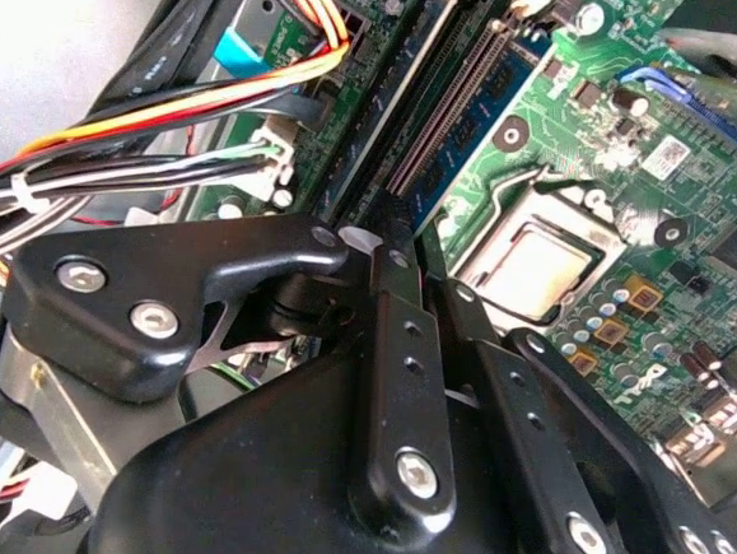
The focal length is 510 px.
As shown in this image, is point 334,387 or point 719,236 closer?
point 334,387

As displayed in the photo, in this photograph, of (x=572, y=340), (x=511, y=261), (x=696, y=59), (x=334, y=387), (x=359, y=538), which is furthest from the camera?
(x=572, y=340)

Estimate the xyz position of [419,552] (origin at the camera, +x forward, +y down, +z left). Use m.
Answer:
(0.065, 0.035, -0.007)

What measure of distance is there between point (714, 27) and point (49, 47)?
0.19 meters

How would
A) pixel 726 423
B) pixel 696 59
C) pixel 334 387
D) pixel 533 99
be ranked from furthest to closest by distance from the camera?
pixel 726 423
pixel 533 99
pixel 696 59
pixel 334 387

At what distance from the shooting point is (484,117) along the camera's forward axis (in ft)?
0.47

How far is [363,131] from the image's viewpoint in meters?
0.14

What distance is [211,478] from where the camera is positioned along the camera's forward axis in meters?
0.06

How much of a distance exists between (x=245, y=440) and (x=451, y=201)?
0.415 ft

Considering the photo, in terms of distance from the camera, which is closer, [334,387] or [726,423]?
[334,387]

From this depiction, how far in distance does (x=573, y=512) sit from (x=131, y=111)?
11.0 cm

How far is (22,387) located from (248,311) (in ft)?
0.15

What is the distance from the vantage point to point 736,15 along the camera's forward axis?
0.343 ft

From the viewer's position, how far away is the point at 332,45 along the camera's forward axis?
12.0cm

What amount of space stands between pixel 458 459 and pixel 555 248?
0.394 ft

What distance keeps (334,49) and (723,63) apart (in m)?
0.09

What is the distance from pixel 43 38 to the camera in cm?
15.9

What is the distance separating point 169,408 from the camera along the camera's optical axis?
7.5cm

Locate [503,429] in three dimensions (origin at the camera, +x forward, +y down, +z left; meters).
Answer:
(0.086, 0.026, -0.023)

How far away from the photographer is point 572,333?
204 mm

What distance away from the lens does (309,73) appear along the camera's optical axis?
117 millimetres

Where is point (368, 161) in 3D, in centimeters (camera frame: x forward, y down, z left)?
(16.1, -3.7, 0.0)

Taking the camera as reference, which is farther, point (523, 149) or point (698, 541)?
point (523, 149)
